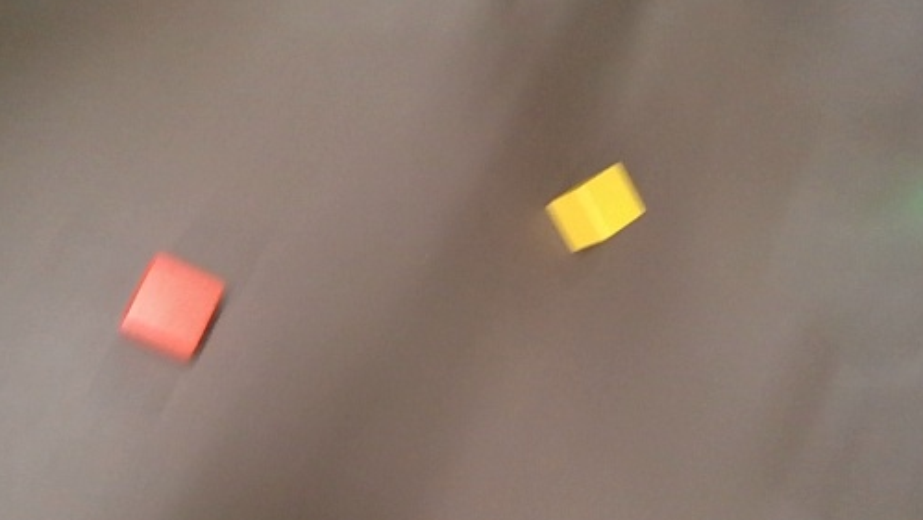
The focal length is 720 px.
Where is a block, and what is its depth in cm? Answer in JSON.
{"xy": [176, 298], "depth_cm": 47.6}
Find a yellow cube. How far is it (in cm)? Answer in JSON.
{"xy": [594, 210], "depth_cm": 60.4}
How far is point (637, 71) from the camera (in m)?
0.676
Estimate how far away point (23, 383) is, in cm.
47.4
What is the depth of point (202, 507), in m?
0.507
